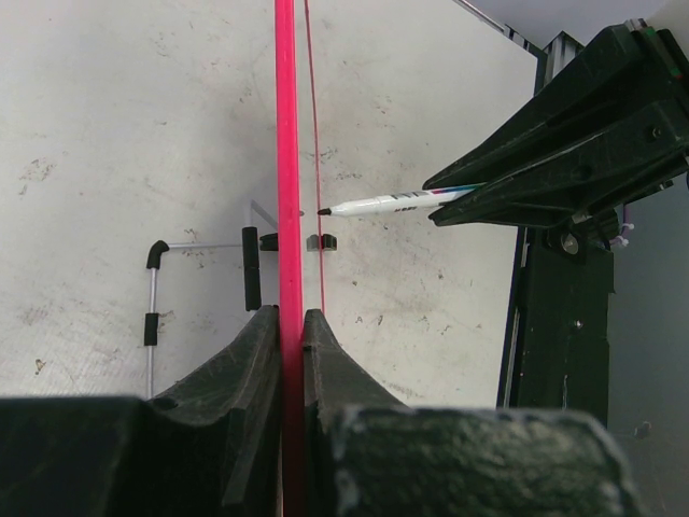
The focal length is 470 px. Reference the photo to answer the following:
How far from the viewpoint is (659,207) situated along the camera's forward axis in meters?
0.760

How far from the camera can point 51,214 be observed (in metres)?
0.358

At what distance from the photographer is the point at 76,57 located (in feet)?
1.334

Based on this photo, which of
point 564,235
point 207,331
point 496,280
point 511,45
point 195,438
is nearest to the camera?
point 195,438

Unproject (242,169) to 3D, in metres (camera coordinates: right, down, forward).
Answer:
(-0.100, -0.086, 0.449)

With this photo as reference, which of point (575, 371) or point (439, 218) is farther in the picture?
point (575, 371)

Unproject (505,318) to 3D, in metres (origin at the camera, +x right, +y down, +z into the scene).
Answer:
(0.183, 0.069, 0.548)

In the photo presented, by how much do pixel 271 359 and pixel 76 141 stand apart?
1.220ft

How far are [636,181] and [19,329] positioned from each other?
40.9cm

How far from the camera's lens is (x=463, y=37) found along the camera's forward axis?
0.674 metres

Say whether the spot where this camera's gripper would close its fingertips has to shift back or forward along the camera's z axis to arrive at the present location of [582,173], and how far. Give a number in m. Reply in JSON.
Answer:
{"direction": "forward", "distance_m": 0.089}

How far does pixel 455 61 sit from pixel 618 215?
0.326 m

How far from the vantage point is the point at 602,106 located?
24.4cm

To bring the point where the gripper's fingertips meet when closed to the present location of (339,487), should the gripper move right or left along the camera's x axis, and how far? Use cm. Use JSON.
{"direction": "right", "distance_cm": 1.6}

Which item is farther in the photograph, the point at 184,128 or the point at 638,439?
the point at 638,439

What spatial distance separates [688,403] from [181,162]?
70.6 cm

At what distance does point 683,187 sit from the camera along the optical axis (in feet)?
2.658

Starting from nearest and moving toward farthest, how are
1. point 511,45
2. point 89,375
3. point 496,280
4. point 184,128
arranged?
point 89,375 → point 184,128 → point 496,280 → point 511,45

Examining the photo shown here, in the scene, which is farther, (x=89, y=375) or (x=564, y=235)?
(x=564, y=235)

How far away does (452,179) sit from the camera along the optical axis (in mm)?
272

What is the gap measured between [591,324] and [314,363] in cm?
60.1

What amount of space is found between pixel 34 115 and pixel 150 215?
0.127m

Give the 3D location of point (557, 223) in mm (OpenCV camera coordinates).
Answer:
(130, -21, 295)

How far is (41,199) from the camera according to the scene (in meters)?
0.357

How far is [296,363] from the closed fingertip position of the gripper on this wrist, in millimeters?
33

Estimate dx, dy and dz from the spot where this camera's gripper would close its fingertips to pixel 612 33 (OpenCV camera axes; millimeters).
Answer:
(136, -119, 68)

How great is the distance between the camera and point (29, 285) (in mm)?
336
